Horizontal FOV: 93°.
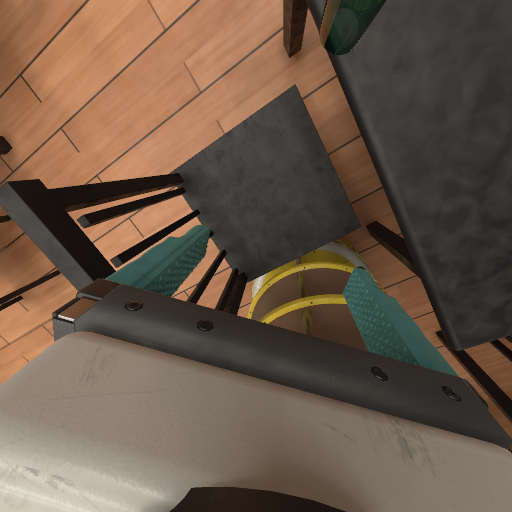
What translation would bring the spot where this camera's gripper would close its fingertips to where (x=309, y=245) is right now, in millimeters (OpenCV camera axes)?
(165, -40, 636)

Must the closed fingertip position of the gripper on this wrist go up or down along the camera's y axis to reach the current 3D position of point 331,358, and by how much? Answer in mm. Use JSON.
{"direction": "down", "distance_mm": 25}

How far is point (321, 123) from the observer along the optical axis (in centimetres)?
107.5

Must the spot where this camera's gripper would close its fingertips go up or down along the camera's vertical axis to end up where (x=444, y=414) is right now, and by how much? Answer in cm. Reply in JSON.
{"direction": "down", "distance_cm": 3.5}

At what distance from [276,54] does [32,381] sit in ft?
4.24

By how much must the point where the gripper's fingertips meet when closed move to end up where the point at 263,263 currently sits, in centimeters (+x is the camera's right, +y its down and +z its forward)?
(1.0, 2.3, 67.8)

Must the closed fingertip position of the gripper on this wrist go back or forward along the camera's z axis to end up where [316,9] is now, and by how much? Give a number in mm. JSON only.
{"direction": "forward", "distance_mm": 198}

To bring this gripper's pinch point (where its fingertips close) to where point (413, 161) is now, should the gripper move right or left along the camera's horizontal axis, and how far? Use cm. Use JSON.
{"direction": "right", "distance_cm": 27.1}

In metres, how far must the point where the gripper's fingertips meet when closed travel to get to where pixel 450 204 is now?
0.46

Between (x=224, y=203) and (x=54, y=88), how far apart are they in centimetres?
109.7

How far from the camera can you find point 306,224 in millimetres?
795

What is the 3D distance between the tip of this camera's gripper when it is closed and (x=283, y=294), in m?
0.74

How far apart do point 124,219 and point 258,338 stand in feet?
4.88

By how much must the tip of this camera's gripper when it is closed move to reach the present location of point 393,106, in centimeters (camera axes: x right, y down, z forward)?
(21.9, -26.0, 22.8)

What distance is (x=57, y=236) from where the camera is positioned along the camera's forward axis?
322 mm

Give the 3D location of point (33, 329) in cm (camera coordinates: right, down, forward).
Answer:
(-159.9, 52.8, 173.3)

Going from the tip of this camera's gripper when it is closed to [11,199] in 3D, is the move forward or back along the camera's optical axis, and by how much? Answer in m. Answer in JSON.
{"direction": "forward", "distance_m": 0.120}

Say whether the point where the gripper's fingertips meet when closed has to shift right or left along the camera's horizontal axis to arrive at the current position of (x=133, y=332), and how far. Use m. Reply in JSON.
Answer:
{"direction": "left", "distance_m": 0.047}

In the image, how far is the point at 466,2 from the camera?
35.7cm

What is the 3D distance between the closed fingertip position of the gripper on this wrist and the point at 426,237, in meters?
0.45
